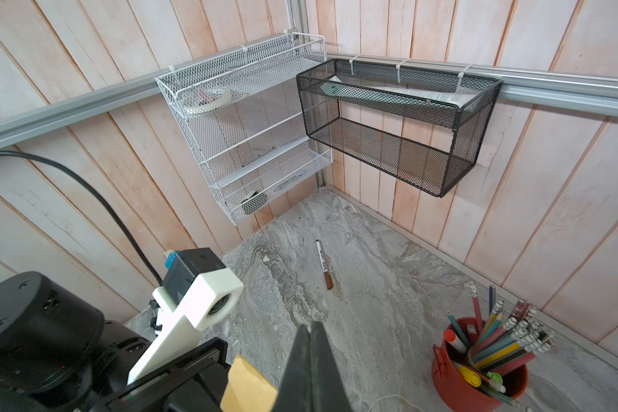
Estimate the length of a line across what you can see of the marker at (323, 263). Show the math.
True span ≈ 13.8 cm
Edges: (317, 239), (330, 289)
Apparent span = √((330 − 317)² + (289 − 239)²) = 52 px
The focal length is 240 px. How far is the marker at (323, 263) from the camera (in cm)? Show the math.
Distance from the camera = focal length × true span / apparent span = 240 × 13.8 / 52 = 63.7 cm
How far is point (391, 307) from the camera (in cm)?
51.1
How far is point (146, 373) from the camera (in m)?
0.164
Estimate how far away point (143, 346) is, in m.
0.209
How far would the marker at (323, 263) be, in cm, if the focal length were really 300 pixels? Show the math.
Distance from the camera = focal length × true span / apparent span = 300 × 13.8 / 52 = 79.6 cm
